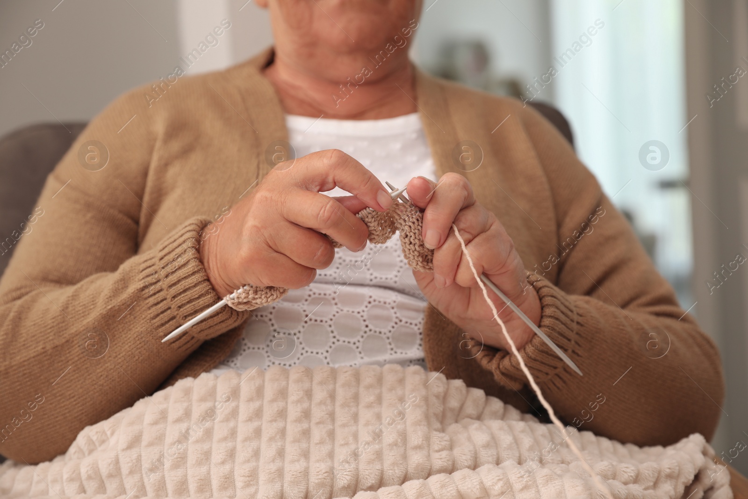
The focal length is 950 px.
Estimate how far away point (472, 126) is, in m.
1.073
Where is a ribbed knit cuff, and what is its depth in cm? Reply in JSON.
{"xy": [183, 289], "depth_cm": 83.4}
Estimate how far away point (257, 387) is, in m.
0.808
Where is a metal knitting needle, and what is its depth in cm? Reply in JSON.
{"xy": [224, 301], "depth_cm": 80.4}
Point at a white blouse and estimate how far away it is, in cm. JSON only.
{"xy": [352, 281], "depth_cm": 94.8}
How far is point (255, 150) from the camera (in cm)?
99.4
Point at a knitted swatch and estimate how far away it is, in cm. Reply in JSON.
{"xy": [377, 235], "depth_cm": 79.4}
